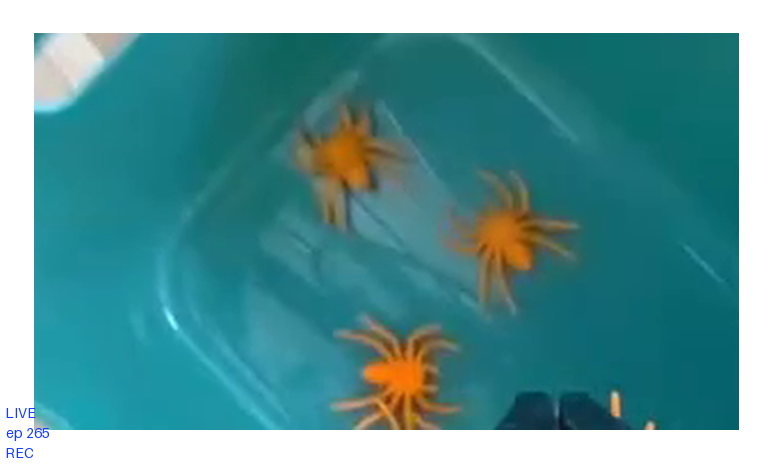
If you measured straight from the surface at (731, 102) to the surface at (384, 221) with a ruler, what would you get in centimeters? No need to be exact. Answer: 9 centimetres
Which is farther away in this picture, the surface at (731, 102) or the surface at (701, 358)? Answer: The surface at (701, 358)
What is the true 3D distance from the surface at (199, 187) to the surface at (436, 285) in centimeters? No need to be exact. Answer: 6 centimetres
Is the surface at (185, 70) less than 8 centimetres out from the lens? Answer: No
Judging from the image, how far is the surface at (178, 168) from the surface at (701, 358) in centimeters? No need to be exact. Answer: 14 centimetres
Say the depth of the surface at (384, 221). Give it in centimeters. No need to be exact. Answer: 19 centimetres
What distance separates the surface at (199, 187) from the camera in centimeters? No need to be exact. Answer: 20 centimetres
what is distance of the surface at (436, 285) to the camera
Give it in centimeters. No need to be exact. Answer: 19 centimetres
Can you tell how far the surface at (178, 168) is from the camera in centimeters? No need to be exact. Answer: 19 centimetres
